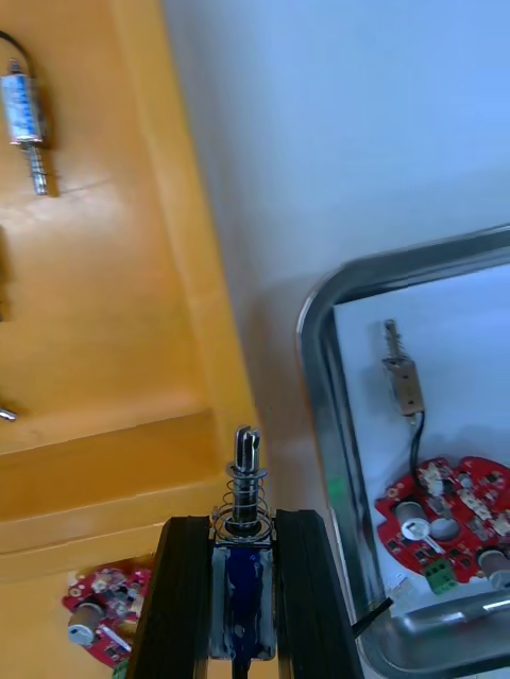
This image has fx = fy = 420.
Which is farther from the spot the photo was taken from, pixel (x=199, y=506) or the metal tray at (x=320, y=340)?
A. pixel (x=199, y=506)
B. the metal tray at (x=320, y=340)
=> B.
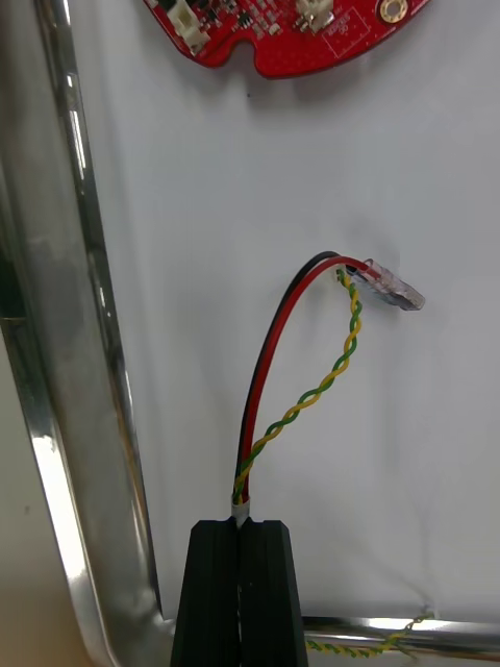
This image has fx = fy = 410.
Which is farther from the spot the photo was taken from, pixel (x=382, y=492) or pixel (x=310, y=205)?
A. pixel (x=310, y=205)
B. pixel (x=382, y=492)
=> B.
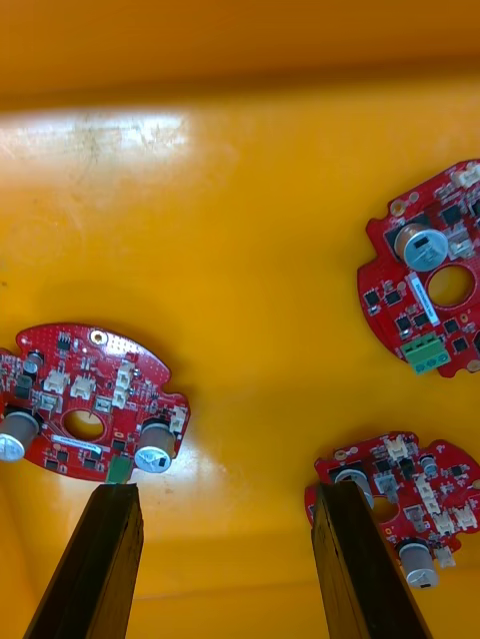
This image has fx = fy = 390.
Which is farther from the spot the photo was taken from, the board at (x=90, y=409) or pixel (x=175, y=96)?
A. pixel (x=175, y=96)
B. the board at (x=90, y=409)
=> B.
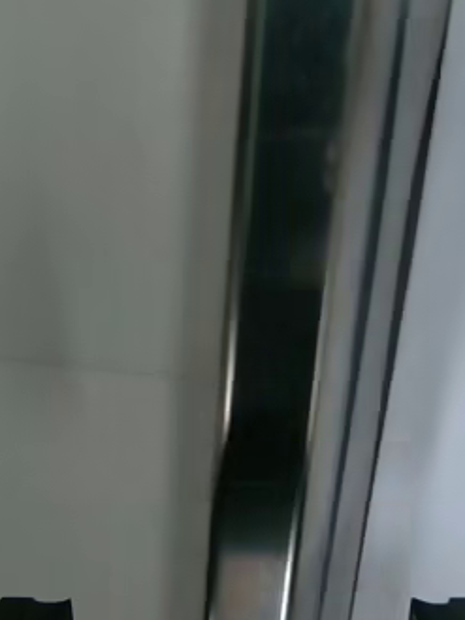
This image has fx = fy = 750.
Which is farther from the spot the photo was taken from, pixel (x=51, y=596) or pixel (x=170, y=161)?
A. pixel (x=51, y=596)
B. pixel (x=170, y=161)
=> A.
